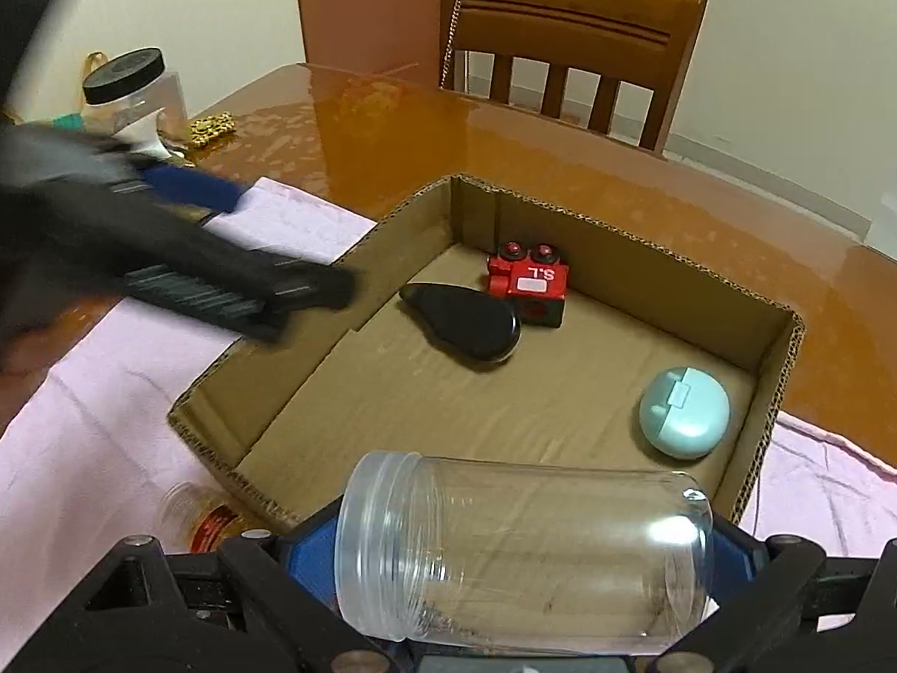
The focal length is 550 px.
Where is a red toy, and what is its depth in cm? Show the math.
Pixel: (528, 277)
Edge pixels: (488, 279), (566, 287)
Apparent size = sqrt((566 - 488)^2 + (287 - 279)^2) = 78 px
Real size: about 4.9 cm
Distance = focal length * real size / apparent size = 550 * 4.9 / 78 = 34.6 cm
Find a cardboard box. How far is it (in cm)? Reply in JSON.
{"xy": [282, 424], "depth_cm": 29.7}
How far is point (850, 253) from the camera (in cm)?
46.2
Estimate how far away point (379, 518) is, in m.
0.124
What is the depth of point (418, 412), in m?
0.310
